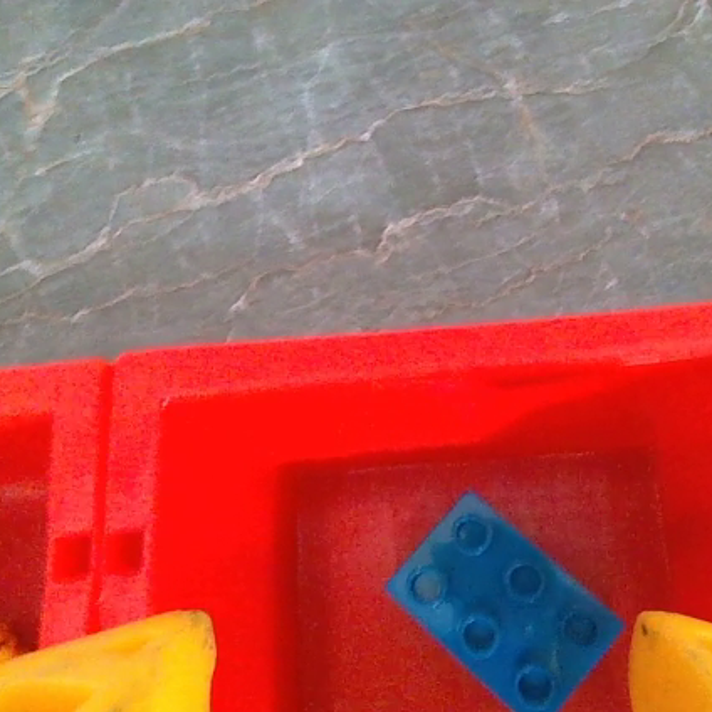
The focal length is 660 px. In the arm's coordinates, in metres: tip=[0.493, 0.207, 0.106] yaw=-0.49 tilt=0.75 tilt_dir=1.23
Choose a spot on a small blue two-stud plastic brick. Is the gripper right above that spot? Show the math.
Small blue two-stud plastic brick: at (528, 630)
Where the gripper would land: (456, 625)
Error right in the picture: about 0.015 m
Error up in the picture: about -0.001 m
Picture right, in the arm's axes = (cos(yaw), sin(yaw)) = (cos(-0.49), sin(-0.49)) = (0.882, -0.471)
Picture up, in the arm's axes = (-sin(yaw), cos(yaw)) = (0.471, 0.882)
Move = error right * picture right + error up * picture up = 0.015 * (0.882, -0.471) + (-0.001) * (0.471, 0.882) = (0.013, -0.008) m
New position = tip + move = (0.493, 0.207) + (0.013, -0.008) = (0.506, 0.199) m
Length of the move = sqrt(0.013^2 + (-0.008)^2) = 0.015 m
Lined up (within 0.02 m)? 0.015 < 0.02, so yes
